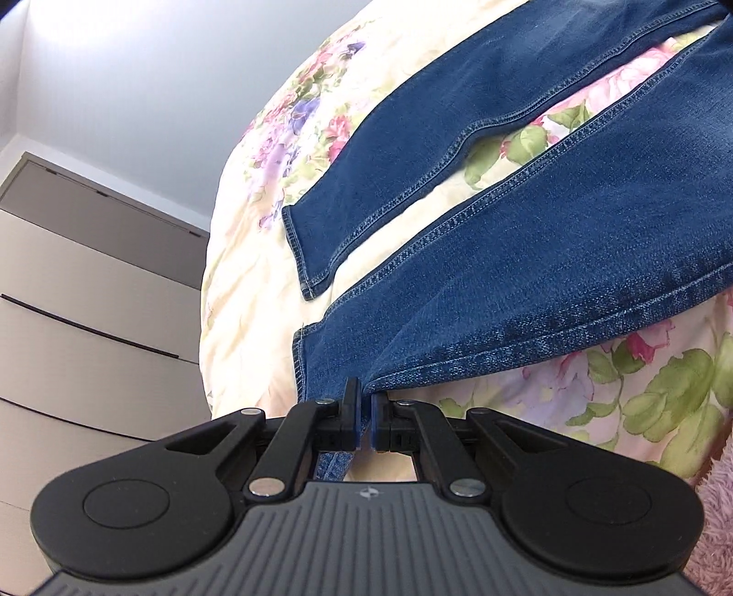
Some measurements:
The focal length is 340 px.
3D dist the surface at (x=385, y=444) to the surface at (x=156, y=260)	258.0 cm
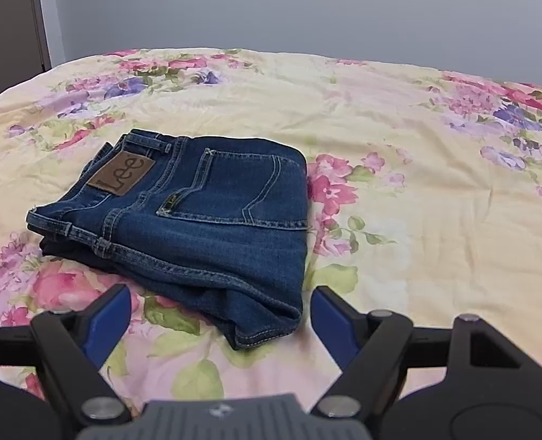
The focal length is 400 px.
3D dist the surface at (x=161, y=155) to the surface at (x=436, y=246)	32.7 cm
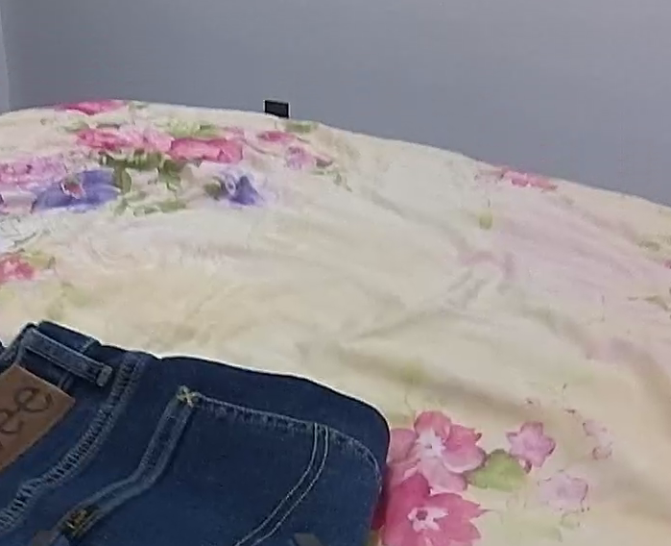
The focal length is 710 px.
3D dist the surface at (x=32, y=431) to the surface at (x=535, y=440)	30.9 cm
